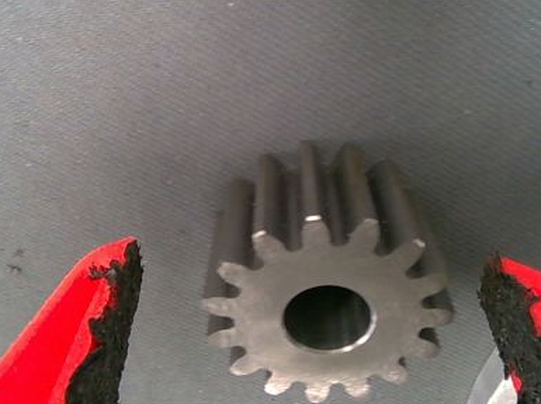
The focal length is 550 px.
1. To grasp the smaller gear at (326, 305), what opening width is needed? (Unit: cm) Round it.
4 cm.
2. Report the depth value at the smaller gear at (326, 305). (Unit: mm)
102 mm.
